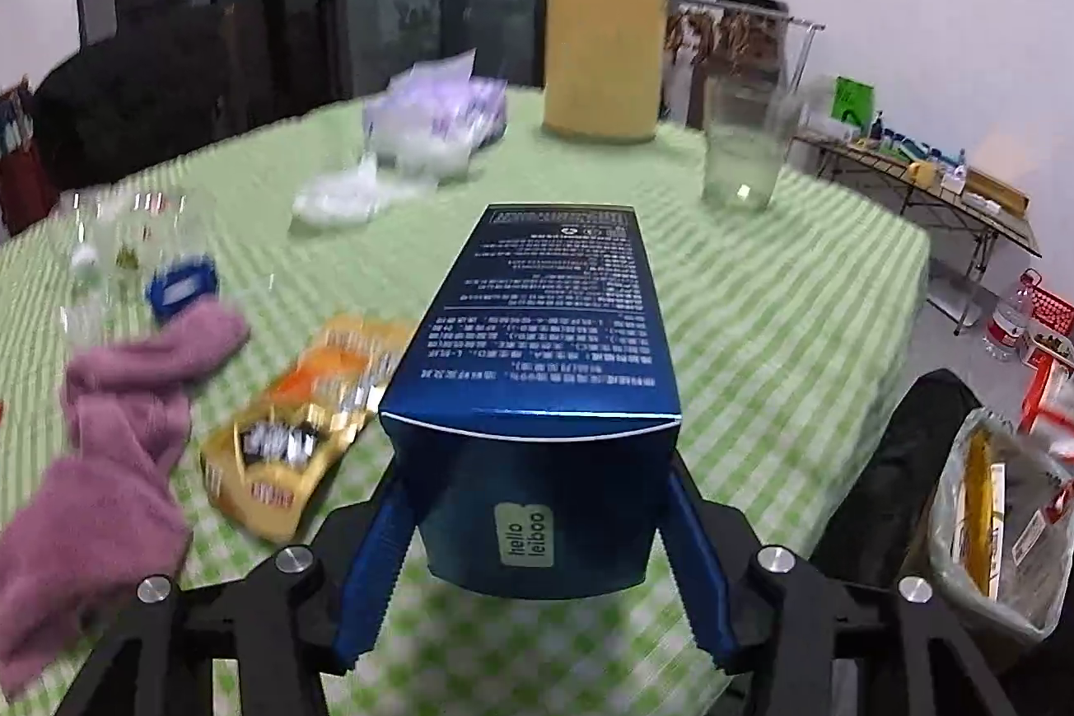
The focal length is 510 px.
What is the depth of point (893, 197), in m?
1.750
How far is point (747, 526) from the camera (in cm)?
8.4
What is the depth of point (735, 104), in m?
0.339
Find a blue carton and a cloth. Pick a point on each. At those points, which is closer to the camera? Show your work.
Blue carton: pixel (530, 405), depth ≈ 9.0 cm
Cloth: pixel (133, 446), depth ≈ 14.9 cm
Comparison: 9.0 < 14.9
Answer: blue carton
